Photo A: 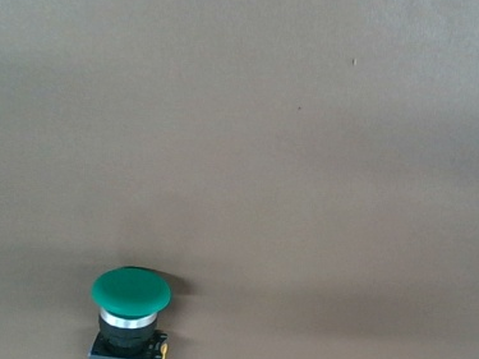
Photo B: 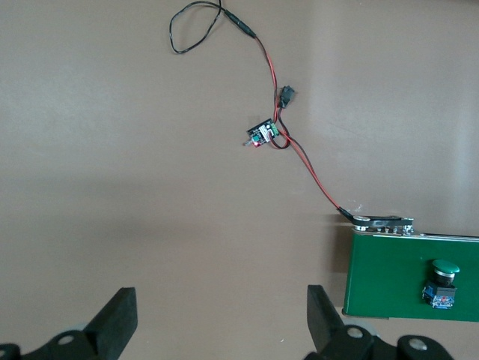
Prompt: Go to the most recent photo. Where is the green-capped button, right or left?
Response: right

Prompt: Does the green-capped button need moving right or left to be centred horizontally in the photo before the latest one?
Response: right

